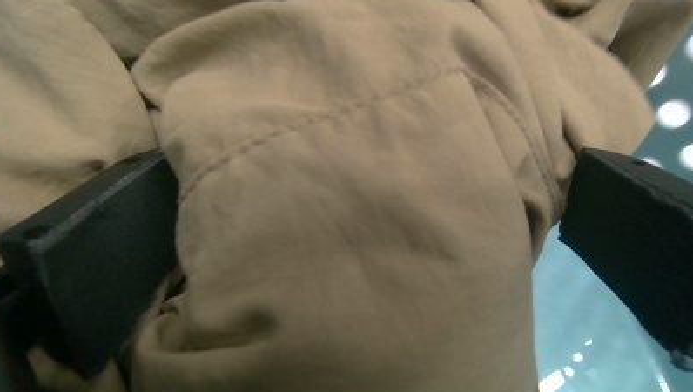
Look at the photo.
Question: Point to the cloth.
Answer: (356,222)

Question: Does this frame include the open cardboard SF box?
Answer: No

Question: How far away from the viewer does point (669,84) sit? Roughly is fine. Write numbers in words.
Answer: Nineteen centimetres

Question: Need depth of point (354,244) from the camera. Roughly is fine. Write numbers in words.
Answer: Six centimetres

